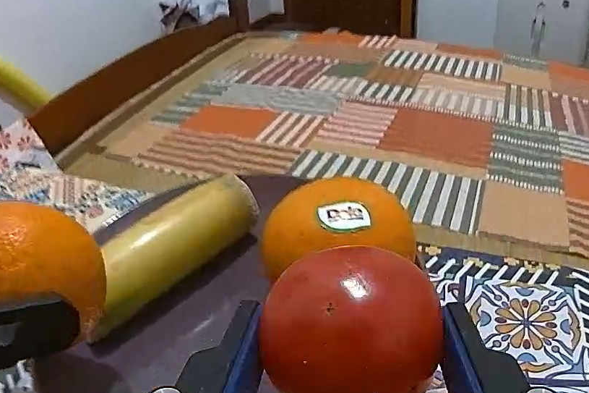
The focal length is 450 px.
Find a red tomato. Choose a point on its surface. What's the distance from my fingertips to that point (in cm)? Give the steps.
Where the fingertips would meet: pixel (351, 329), depth ≈ 12.9 cm
Red tomato: pixel (351, 321), depth ≈ 9.8 cm
Forward = object depth − fingertip depth = 9.8 − 12.9 = -3.1 cm
Right of the fingertips ≈ 0.0 cm
Down from the fingertips ≈ -1.1 cm
Distance = √(forward² + right² + down²) = √((-3.1)² + 0.0² + (-1.1)²) = 3.3 cm
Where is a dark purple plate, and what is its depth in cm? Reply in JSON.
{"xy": [90, 381], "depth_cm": 16.5}
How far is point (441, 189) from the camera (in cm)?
62.7
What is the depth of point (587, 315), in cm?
20.7
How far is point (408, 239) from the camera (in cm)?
18.5
